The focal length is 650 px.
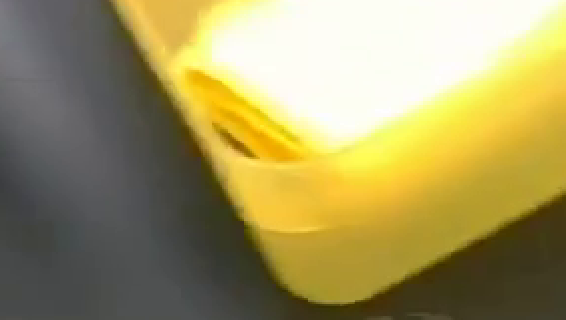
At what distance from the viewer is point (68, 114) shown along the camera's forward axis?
24.7 cm

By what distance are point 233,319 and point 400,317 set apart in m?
0.05

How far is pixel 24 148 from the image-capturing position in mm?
238

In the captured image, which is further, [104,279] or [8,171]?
[8,171]

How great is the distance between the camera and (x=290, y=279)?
0.17 meters

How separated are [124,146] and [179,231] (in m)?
0.05

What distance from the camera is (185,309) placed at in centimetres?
18.1

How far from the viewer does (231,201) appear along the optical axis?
0.21 meters

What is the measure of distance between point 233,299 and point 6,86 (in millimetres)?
141

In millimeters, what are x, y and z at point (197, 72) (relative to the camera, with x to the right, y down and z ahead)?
(-23, -23, 183)

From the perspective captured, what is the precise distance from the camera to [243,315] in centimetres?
17.7

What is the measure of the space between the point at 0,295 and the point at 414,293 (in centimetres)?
12.2

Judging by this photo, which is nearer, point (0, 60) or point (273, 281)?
point (273, 281)

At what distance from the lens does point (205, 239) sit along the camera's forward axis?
197mm

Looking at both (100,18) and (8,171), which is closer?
(8,171)

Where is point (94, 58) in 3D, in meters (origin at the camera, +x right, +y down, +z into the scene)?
(-0.074, -0.039, 0.268)

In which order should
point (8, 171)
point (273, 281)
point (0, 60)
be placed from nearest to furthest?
point (273, 281)
point (8, 171)
point (0, 60)

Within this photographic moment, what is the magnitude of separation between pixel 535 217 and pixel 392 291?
0.05 metres

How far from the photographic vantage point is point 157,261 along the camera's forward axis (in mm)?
194

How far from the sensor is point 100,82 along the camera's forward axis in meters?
0.26

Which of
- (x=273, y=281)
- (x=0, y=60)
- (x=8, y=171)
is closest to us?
(x=273, y=281)

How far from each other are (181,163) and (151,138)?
18 mm

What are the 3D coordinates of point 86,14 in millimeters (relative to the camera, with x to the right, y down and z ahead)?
(-82, -60, 289)
